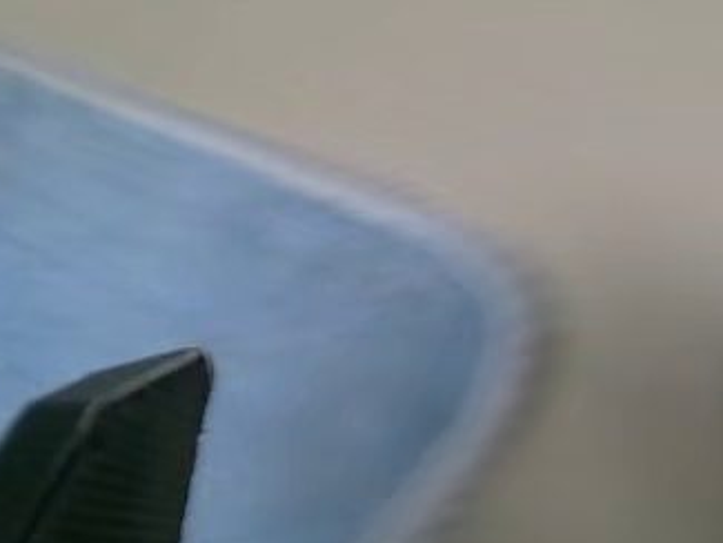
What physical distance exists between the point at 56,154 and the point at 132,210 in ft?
0.104

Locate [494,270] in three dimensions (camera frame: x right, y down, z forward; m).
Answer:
(0.028, 0.000, 0.180)

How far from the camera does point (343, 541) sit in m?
0.149

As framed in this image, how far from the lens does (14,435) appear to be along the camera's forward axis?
0.245 feet

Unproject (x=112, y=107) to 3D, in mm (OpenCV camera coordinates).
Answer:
(-63, -42, 235)

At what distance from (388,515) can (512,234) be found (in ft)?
0.220

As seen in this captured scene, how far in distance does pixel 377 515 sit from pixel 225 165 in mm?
98

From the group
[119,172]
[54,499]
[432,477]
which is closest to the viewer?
[54,499]

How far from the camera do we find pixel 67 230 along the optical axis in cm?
20.9

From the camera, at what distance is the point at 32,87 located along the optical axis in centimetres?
24.6

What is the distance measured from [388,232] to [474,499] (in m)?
0.066

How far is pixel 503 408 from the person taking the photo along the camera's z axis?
160 mm

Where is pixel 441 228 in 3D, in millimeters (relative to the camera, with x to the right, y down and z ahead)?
(18, -9, 191)

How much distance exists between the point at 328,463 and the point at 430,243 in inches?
2.14

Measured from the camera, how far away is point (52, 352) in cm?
18.7

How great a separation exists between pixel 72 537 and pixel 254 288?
0.396 ft

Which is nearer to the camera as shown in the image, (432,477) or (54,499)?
(54,499)

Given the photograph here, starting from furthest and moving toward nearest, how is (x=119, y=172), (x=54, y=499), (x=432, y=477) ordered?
(x=119, y=172), (x=432, y=477), (x=54, y=499)

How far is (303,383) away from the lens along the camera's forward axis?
0.171m

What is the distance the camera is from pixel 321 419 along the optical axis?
16.5 centimetres

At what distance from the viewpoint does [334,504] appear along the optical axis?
0.154 meters

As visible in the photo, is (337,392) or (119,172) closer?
(337,392)

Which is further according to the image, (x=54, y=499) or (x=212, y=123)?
(x=212, y=123)
